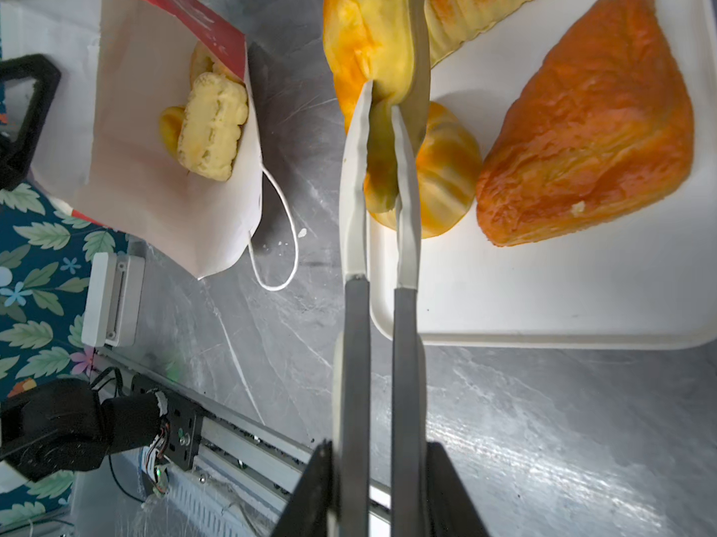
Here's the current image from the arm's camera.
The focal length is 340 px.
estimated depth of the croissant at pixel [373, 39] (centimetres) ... 12
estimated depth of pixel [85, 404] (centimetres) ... 39
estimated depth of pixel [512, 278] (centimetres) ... 22
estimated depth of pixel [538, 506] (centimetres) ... 19
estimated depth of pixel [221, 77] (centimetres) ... 39
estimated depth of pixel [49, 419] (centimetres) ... 36
